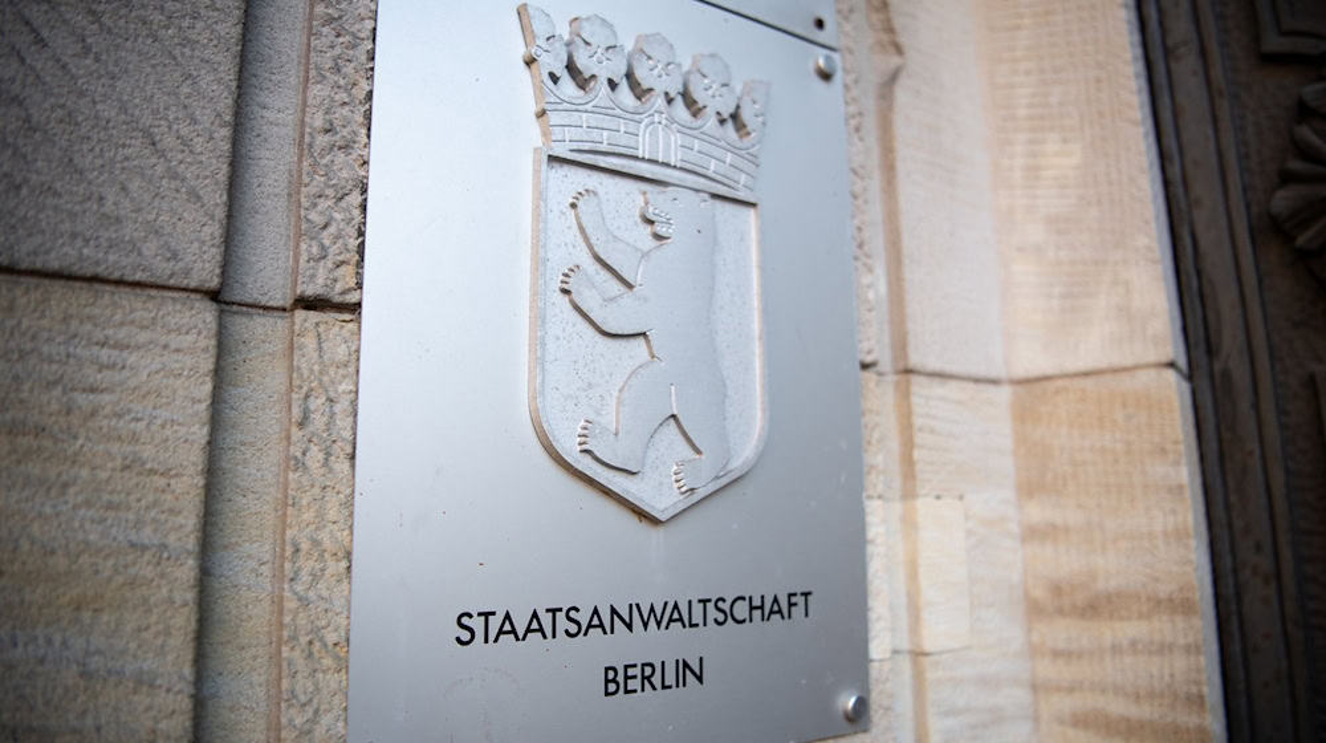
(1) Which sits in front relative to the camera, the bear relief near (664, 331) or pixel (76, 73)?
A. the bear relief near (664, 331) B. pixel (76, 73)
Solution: B. pixel (76, 73)
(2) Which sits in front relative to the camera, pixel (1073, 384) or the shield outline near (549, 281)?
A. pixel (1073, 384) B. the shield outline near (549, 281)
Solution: B. the shield outline near (549, 281)
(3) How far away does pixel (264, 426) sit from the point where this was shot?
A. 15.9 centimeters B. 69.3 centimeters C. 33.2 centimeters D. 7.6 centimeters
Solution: B. 69.3 centimeters
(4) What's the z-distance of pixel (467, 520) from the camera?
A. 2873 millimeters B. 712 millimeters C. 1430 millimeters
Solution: B. 712 millimeters
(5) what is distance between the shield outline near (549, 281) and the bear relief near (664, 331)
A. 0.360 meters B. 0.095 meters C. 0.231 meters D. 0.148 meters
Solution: B. 0.095 meters
